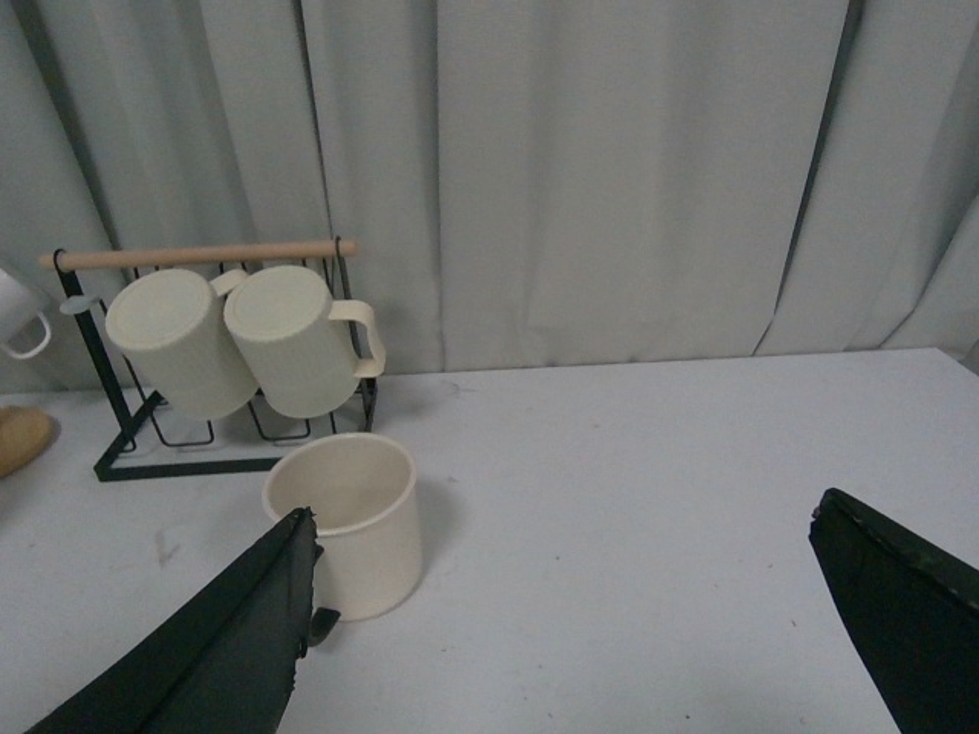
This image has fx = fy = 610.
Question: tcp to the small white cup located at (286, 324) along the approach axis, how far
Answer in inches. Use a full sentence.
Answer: For the fingertips to be even with the small white cup located at (286, 324), the arm must advance 12.0 inches.

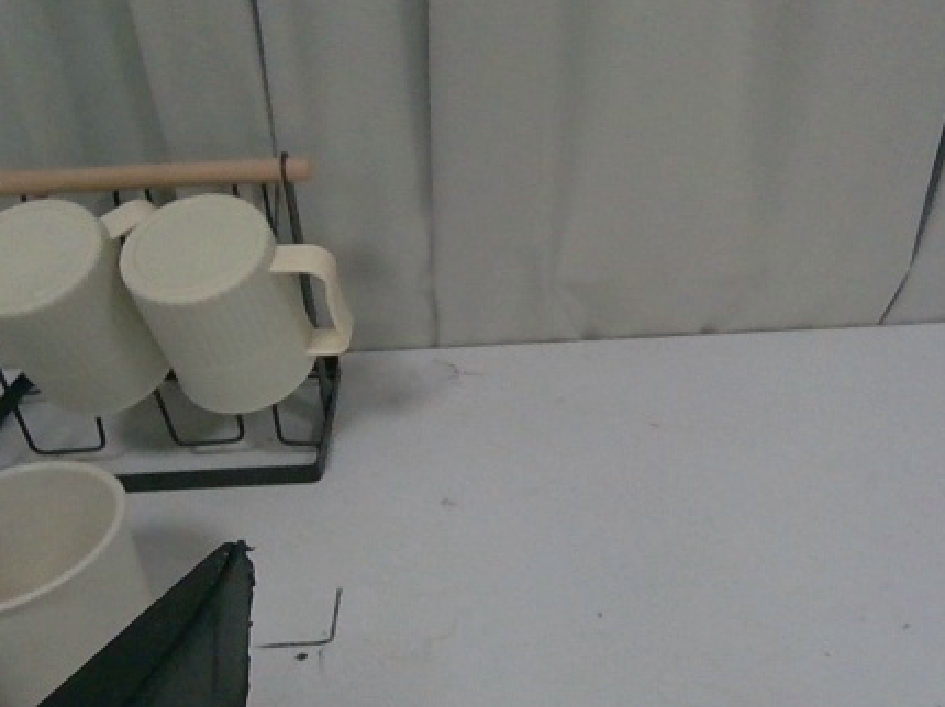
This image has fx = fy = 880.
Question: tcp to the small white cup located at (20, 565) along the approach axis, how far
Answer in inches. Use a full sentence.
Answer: For the fingertips to be even with the small white cup located at (20, 565), the arm must advance 8.6 inches.

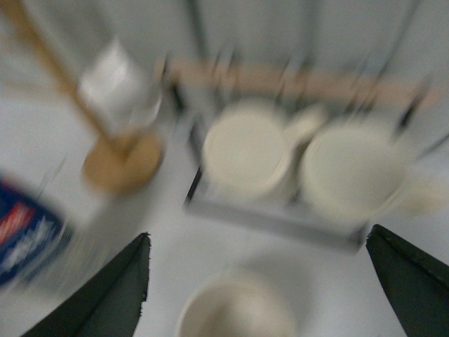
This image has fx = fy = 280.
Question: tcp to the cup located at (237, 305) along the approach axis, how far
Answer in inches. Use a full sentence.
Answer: For the fingertips to be even with the cup located at (237, 305), the arm must advance 3.5 inches.

